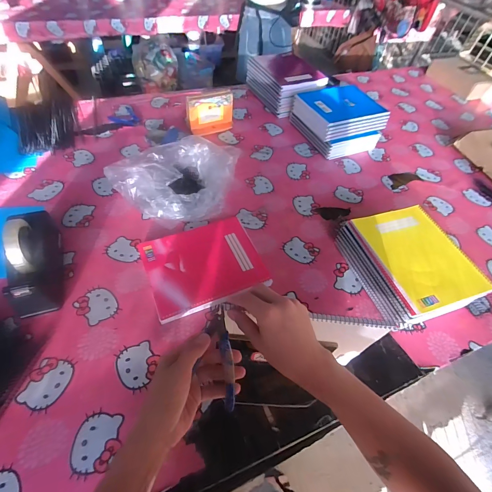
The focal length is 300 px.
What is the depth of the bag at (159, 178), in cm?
80.9
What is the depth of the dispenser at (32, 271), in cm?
59.5
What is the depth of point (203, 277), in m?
0.673
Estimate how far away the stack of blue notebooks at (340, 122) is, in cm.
103.6
